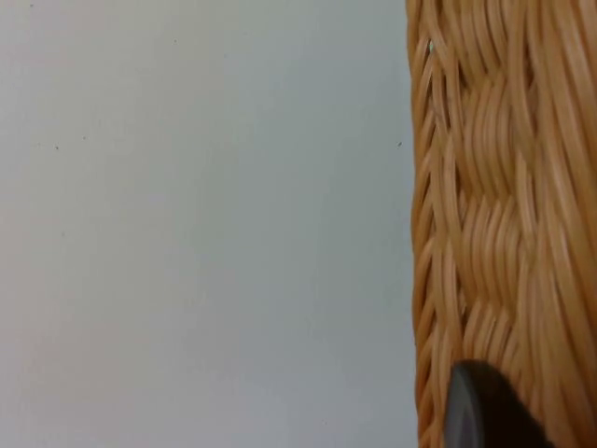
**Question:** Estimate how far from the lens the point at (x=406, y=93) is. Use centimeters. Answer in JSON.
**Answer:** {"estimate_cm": 33.6}

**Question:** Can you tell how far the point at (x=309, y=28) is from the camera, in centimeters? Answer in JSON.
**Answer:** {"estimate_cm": 30.6}

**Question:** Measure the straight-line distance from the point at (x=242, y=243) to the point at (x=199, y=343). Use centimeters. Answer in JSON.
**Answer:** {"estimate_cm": 5.2}

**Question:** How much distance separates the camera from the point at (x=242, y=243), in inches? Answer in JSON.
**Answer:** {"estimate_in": 11.1}

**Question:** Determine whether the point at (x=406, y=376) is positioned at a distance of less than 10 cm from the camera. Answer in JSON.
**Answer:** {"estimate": false}

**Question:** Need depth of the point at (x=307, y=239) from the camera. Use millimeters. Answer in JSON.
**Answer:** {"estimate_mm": 299}

